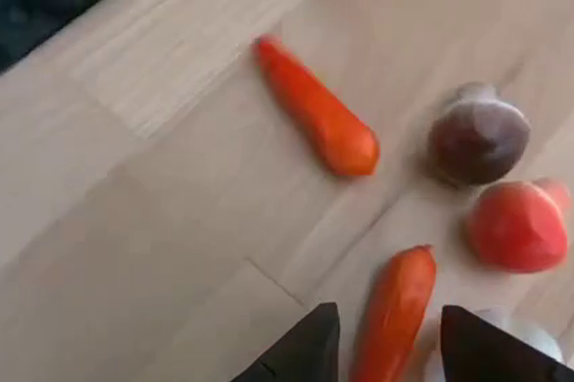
Q: The orange carrot at (343, 138): how wide?
A: Maybe 13 mm.
Q: What's the depth to the orange carrot at (343, 138)?
A: The depth is 131 mm.
